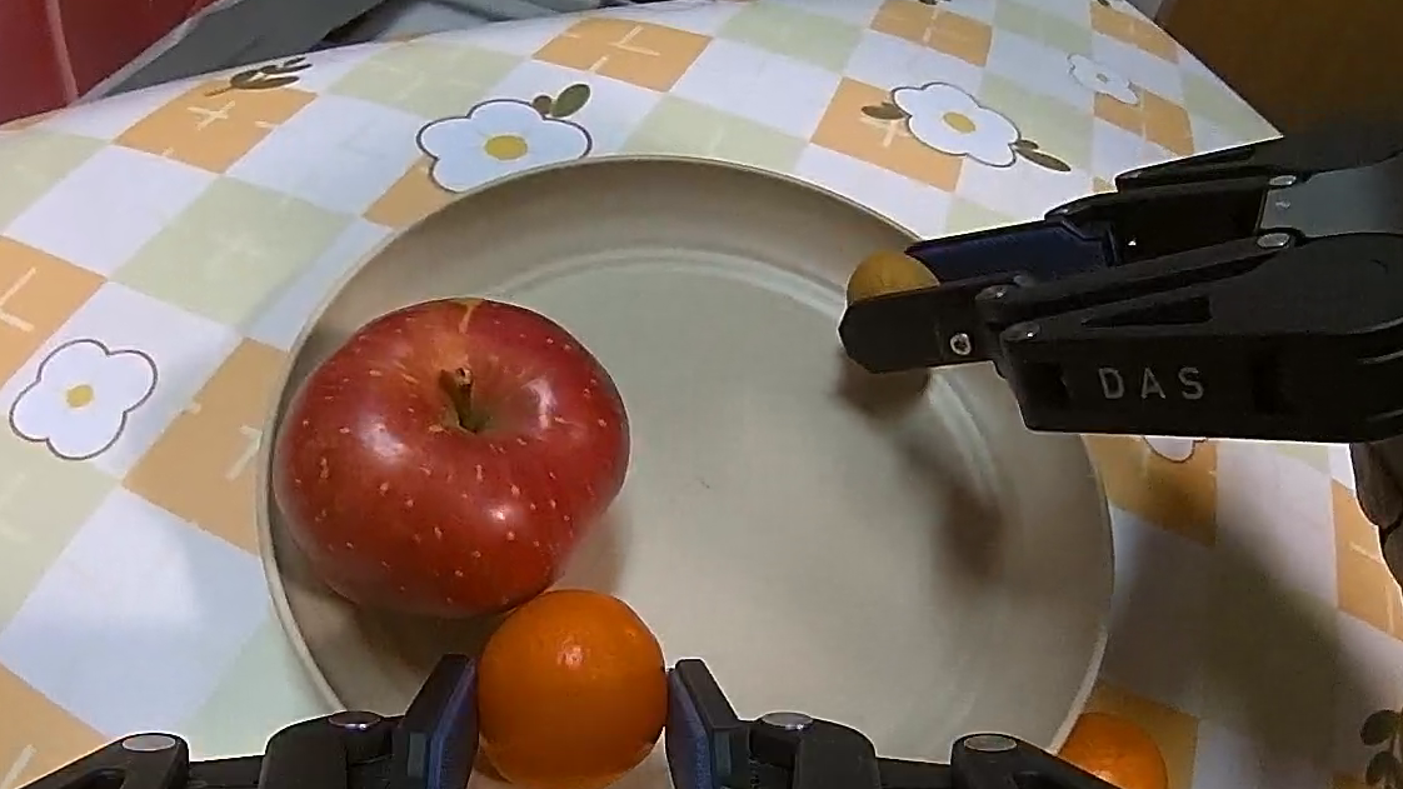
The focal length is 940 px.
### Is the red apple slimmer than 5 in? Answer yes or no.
yes

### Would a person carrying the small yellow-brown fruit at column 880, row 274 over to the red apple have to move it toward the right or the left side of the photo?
left

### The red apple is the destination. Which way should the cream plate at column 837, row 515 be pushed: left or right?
left

